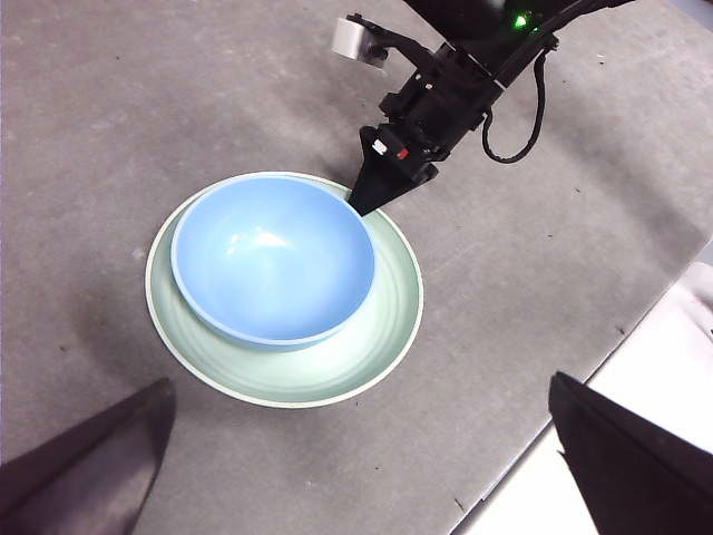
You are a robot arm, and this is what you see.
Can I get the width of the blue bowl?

13.5 cm

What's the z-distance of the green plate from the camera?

35.8 cm

